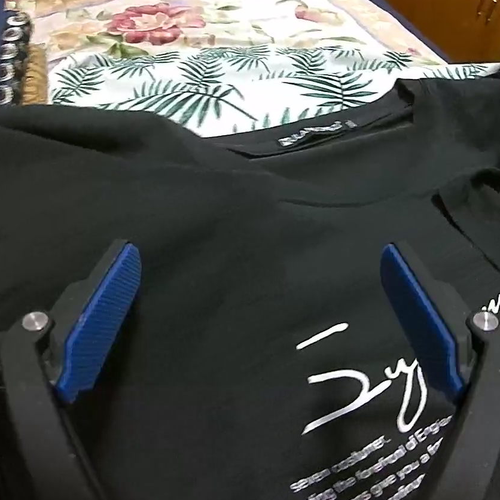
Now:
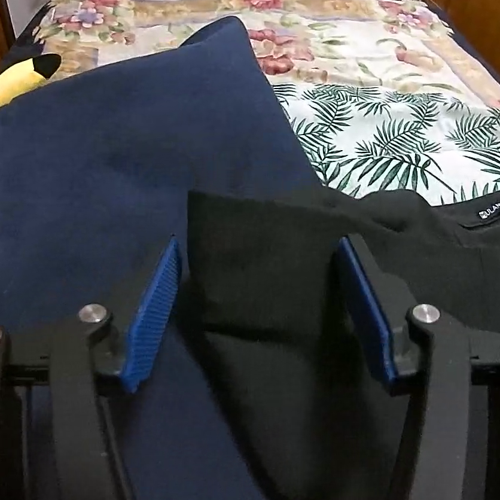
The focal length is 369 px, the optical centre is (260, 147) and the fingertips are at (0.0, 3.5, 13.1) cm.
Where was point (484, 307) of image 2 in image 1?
[232, 251]
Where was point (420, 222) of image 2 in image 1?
[154, 146]
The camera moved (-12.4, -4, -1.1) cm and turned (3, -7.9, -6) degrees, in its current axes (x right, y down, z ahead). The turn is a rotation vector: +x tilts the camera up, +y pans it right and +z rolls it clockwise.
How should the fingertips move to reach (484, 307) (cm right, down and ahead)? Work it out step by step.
In image 1: (232, 251)
Lens distortion: too large to triangulate
Estimated depth ≈ 16.7 cm
Right of the camera ≈ 12.8 cm
Down from the camera ≈ 9.1 cm
From the fingertips = (right, down, depth) - fingertips = (12.8, 9.1, 16.7) - (0.0, 3.5, 13.1) = (12.8, 5.6, 3.6) cm
Between the fingers? no
